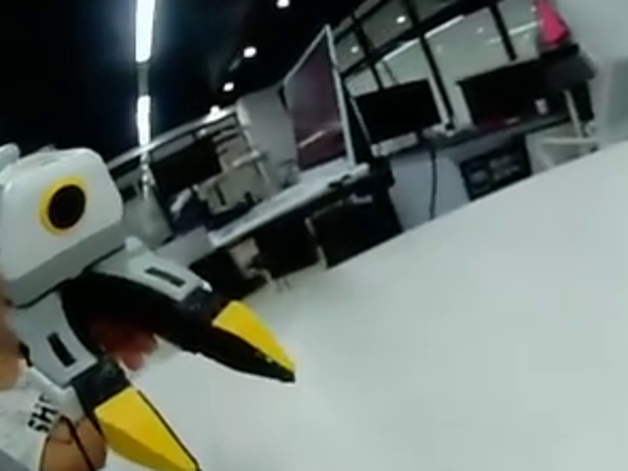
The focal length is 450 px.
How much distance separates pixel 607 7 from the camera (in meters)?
1.570

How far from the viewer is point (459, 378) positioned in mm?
272

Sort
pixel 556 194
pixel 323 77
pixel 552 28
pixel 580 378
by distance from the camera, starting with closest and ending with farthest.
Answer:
pixel 580 378 < pixel 556 194 < pixel 323 77 < pixel 552 28

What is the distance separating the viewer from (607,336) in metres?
0.246

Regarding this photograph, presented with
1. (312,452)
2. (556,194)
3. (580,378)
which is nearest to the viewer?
(580,378)

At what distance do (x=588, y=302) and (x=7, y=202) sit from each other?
14.93 inches

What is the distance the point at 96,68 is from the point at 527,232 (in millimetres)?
3516

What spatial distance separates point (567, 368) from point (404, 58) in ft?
13.556

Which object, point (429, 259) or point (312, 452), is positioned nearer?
point (312, 452)

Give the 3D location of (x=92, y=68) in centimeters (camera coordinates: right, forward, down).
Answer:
(-171.9, 305.5, -138.9)

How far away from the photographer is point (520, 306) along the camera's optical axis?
0.334 meters

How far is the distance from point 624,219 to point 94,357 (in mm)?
522

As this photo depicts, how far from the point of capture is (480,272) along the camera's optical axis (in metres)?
0.434

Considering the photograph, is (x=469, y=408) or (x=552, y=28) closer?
(x=469, y=408)

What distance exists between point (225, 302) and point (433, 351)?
0.174m

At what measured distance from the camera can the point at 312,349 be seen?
0.409 meters

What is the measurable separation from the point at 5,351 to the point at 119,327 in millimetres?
82

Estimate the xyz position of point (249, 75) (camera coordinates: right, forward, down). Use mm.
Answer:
(-720, 4666, -1771)

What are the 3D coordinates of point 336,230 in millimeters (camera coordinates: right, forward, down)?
(116, 2376, -28)

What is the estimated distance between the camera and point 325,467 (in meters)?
0.236

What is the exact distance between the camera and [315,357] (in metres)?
0.388

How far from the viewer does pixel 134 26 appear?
102.86 inches
